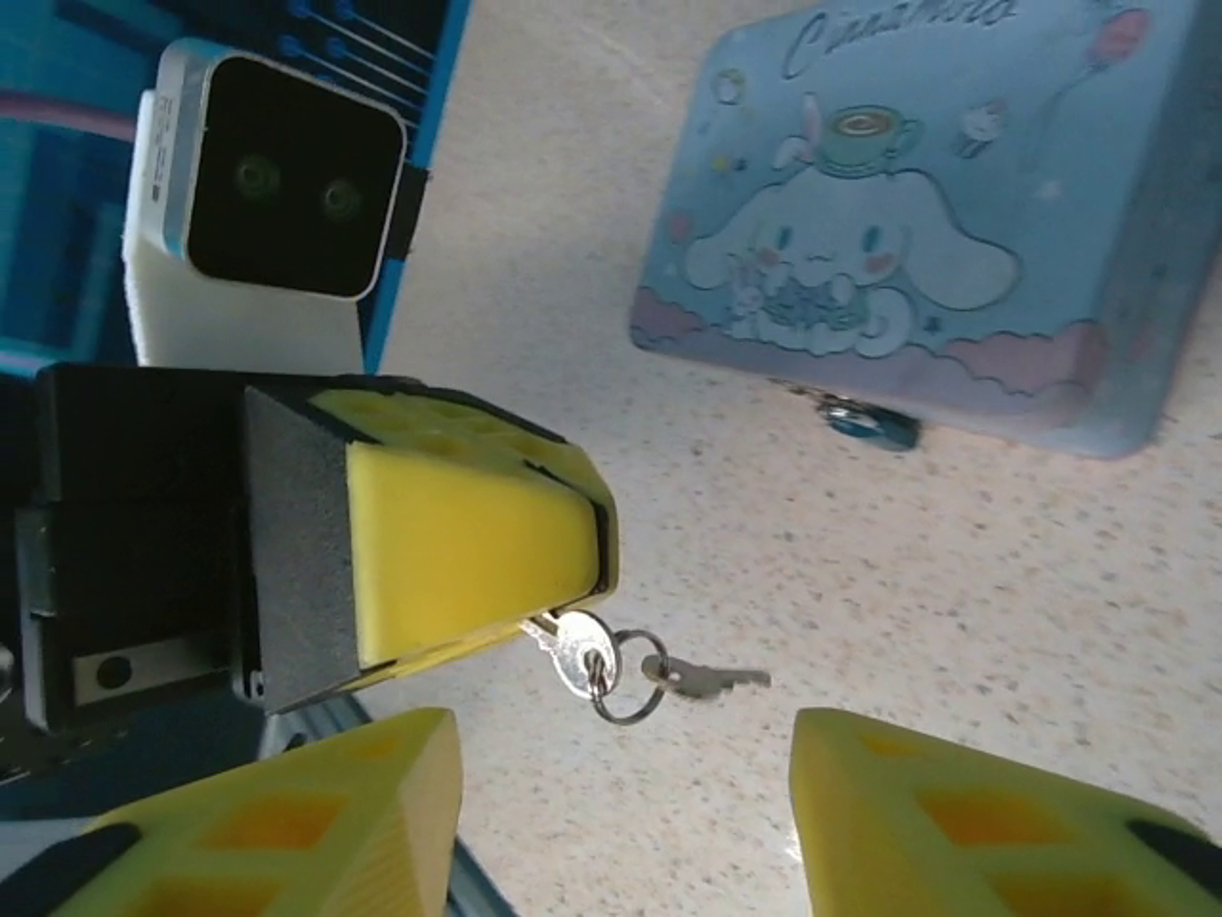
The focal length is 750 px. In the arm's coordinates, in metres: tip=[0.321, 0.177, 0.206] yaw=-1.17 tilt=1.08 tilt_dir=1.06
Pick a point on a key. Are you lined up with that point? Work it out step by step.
Key: at (575, 639)
Spot straight below the gripper: (1137, 717)
Error right in the picture ≈ -0.022 m
Error up in the picture ≈ 0.015 m
Picture right, in the arm's axes = (cos(yaw), sin(yaw)) = (cos(-1.17), sin(-1.17)) = (0.390, -0.921)
Picture up, in the arm's axes = (-sin(yaw), cos(yaw)) = (0.921, 0.390)
Move = error right × picture right + error up × picture up = -0.022 × (0.390, -0.921) + 0.015 × (0.921, 0.390) = (0.005, 0.026) m
Target = tip + move = (0.321, 0.177) + (0.005, 0.026) = (0.326, 0.203) m
Distance to move = √(0.005² + 0.026²) = 0.026 m
Lined up (within 0.02 m)? 0.026 ≥ 0.02, so no
